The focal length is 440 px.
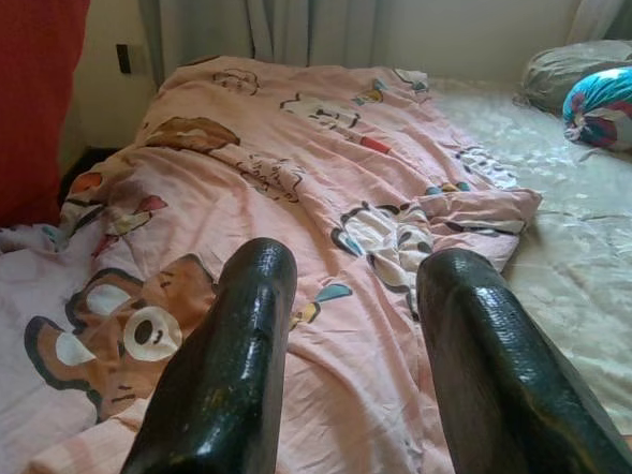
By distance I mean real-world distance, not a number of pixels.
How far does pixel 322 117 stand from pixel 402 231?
36.7 cm

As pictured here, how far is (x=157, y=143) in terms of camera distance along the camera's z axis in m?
0.559

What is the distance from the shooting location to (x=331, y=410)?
22.5cm

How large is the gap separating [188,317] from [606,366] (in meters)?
0.328

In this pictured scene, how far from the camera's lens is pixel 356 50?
0.947 metres

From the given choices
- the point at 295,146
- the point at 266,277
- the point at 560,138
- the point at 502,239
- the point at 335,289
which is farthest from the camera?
the point at 560,138

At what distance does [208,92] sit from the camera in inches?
28.09

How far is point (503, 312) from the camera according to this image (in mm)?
68

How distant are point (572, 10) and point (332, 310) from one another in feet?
3.453

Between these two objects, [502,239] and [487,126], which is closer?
[502,239]

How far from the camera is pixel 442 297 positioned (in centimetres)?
8.2

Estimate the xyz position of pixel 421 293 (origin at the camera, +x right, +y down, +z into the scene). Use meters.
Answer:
(0.024, 0.013, 0.099)

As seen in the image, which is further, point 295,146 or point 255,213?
point 295,146

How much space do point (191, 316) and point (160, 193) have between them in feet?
0.575

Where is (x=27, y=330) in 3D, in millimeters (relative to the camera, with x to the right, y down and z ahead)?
(-171, 56, 258)

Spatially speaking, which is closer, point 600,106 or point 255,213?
point 255,213

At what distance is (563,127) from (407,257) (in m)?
0.670

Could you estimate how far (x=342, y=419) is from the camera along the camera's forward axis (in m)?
0.222

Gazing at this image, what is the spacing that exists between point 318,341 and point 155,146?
41.3 centimetres

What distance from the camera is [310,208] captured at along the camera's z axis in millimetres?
439

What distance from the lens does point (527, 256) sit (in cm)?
45.9

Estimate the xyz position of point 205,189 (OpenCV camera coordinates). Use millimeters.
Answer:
(-117, -50, 459)

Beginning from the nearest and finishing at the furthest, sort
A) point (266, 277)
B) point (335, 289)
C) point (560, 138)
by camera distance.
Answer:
point (266, 277) → point (335, 289) → point (560, 138)
